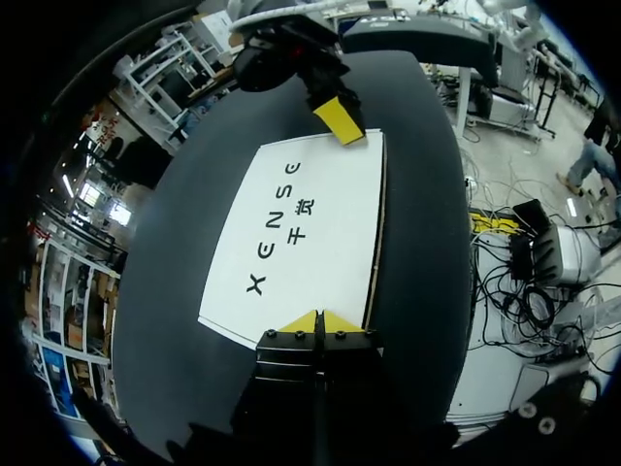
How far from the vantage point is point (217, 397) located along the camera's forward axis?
160mm

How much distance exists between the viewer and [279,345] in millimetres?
77

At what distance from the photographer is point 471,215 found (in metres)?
0.786

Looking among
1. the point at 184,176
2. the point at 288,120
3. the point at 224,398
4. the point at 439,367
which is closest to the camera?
the point at 439,367

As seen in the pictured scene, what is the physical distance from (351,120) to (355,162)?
36mm

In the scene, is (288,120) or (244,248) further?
(288,120)

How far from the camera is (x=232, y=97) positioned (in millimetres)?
533

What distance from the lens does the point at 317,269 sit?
0.431 ft

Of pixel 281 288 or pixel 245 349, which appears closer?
pixel 281 288

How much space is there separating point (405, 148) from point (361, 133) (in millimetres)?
80

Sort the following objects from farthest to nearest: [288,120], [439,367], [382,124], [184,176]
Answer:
[184,176] > [288,120] > [382,124] > [439,367]

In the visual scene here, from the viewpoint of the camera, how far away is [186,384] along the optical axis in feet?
0.588

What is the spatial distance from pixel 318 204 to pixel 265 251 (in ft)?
0.181

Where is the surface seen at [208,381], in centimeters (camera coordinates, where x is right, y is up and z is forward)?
(-13.2, -16.7, 17.3)

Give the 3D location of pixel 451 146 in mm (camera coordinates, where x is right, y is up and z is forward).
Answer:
(153, 109, 182)

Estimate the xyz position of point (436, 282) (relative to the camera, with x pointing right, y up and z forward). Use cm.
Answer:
(9.3, -3.3, 14.2)

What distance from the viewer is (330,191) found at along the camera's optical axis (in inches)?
6.07

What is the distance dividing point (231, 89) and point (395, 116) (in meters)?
3.609

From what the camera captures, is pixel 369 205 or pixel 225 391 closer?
pixel 369 205

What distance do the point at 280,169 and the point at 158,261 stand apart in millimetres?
308

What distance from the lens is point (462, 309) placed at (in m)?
0.125

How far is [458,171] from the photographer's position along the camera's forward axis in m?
0.168

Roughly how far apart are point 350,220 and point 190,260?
0.245m
